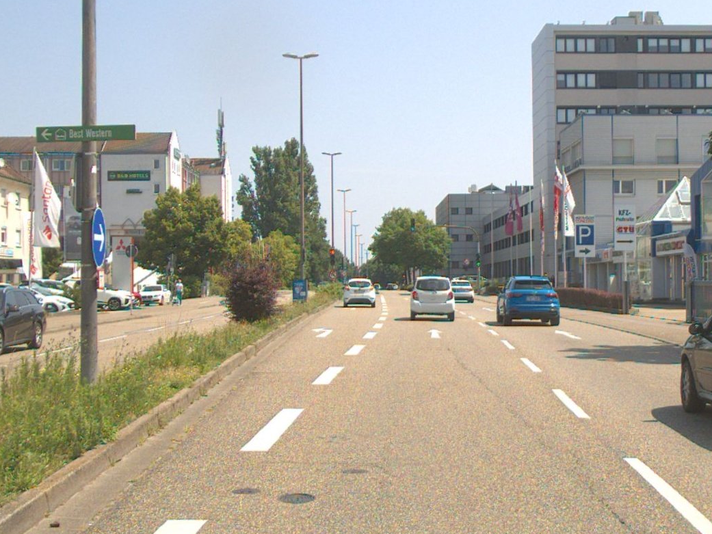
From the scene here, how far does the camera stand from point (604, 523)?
717 centimetres

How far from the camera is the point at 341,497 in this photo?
8.09 m

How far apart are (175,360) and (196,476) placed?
746cm

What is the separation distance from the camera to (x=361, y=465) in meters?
9.33

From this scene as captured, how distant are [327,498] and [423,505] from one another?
0.74 meters

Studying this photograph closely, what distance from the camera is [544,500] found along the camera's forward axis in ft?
26.0

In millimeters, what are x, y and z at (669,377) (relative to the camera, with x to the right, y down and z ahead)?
(5223, 1747, 18062)

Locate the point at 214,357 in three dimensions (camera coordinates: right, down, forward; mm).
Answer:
(-2261, 1378, 17898)

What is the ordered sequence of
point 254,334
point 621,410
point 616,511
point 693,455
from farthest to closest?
point 254,334, point 621,410, point 693,455, point 616,511

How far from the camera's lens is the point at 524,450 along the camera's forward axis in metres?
10.3

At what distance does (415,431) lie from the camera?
11.6 metres

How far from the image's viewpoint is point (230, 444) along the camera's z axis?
422 inches

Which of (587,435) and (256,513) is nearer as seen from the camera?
(256,513)

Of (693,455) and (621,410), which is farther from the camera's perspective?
(621,410)

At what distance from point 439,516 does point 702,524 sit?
174cm

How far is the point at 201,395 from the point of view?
561 inches

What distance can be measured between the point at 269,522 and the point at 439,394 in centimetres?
820

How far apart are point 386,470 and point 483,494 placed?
1.33 metres

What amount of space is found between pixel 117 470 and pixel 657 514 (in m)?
4.32

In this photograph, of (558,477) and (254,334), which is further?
(254,334)

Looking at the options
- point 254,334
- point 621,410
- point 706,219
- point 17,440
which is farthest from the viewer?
point 706,219

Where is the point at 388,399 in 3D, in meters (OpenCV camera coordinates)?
(0.43, 1.69, 14.74)

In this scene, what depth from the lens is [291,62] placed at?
45.9m
